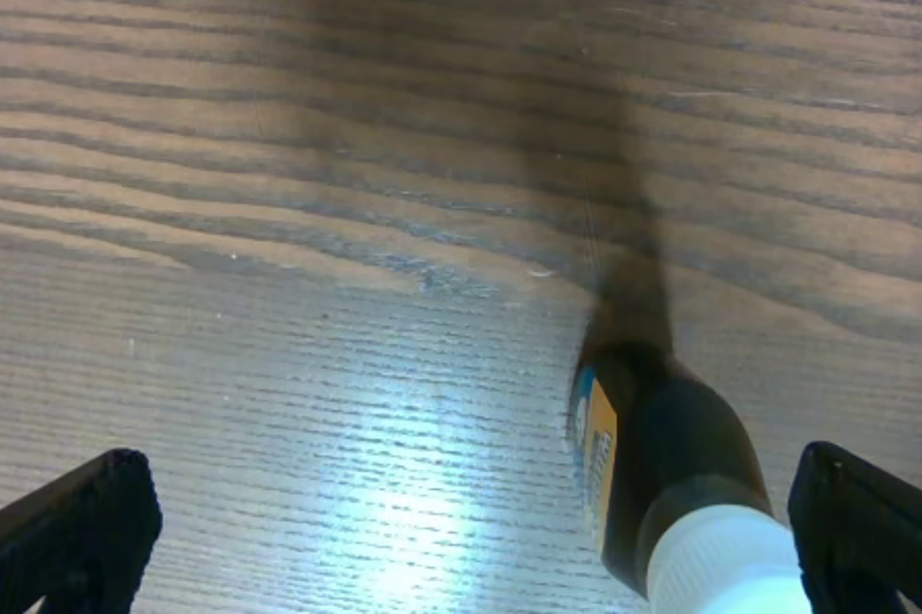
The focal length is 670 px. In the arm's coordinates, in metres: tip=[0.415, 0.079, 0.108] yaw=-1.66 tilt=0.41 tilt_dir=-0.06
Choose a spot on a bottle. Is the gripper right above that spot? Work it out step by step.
Bottle: at (692, 540)
Going straight down, the gripper lands at: (459, 332)
Error right in the image ≈ 0.041 m
Error up in the image ≈ -0.017 m
Image right, in the arm's axes = (cos(yaw), sin(yaw)) = (cos(-1.66), sin(-1.66)) = (-0.089, -0.996)
Image up, in the arm's axes = (-sin(yaw), cos(yaw)) = (0.996, -0.089)
Move = error right × image right + error up × image up = 0.041 × (-0.089, -0.996) + (-0.017) × (0.996, -0.089) = (-0.021, -0.039) m
Target = tip + move = (0.415, 0.079) + (-0.021, -0.039) = (0.394, 0.040) m
Distance to move = √((-0.021)² + (-0.039)²) = 0.044 m
Lined up (within 0.02 m)? 0.044 ≥ 0.02, so no
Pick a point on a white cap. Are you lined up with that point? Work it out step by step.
White cap: at (725, 563)
Going straight down, the gripper lands at: (459, 332)
Error right in the image ≈ 0.044 m
Error up in the image ≈ -0.017 m
Image right, in the arm's axes = (cos(yaw), sin(yaw)) = (cos(-1.66), sin(-1.66)) = (-0.089, -0.996)
Image up, in the arm's axes = (-sin(yaw), cos(yaw)) = (0.996, -0.089)
Move = error right × image right + error up × image up = 0.044 × (-0.089, -0.996) + (-0.017) × (0.996, -0.089) = (-0.021, -0.042) m
Target = tip + move = (0.415, 0.079) + (-0.021, -0.042) = (0.394, 0.037) m
Distance to move = √((-0.021)² + (-0.042)²) = 0.047 m
Lined up (within 0.02 m)? 0.047 ≥ 0.02, so no
